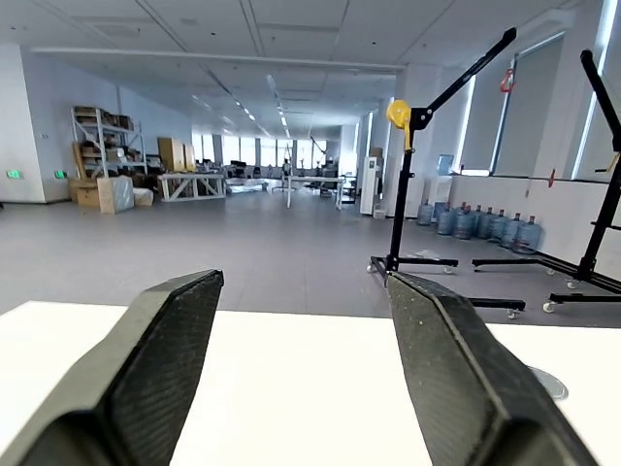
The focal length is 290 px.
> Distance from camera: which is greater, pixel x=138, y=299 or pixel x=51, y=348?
pixel x=51, y=348
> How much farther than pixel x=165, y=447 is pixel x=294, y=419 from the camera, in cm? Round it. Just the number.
19
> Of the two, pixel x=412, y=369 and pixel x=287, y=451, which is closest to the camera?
pixel x=412, y=369
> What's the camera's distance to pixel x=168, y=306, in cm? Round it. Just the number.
7
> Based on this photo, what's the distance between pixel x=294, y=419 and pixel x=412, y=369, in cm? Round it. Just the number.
22
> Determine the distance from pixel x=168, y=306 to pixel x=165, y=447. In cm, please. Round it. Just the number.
3
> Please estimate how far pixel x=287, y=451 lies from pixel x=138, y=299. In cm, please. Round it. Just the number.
22
